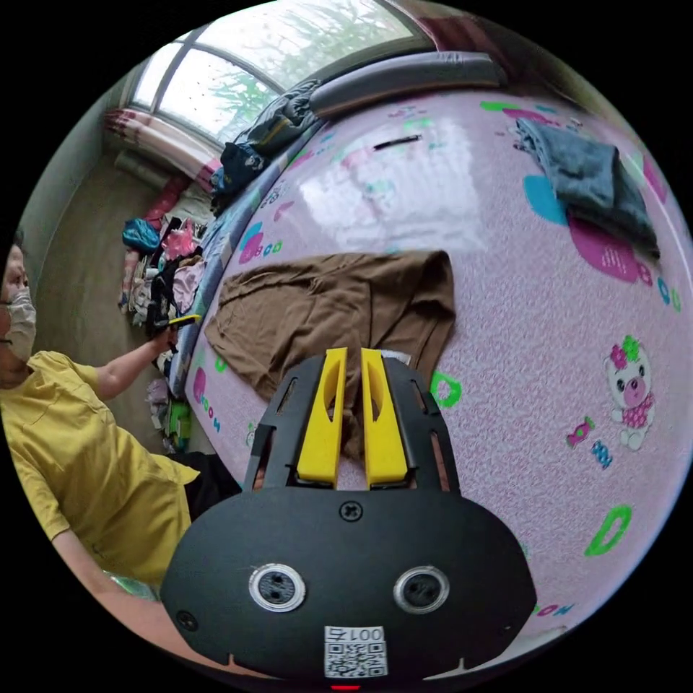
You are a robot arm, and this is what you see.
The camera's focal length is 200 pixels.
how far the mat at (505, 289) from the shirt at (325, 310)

261mm

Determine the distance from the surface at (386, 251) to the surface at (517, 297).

216mm

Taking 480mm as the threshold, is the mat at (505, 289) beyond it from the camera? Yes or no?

no

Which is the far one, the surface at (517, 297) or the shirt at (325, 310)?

the shirt at (325, 310)

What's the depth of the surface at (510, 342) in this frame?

196mm

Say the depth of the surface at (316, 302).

327mm

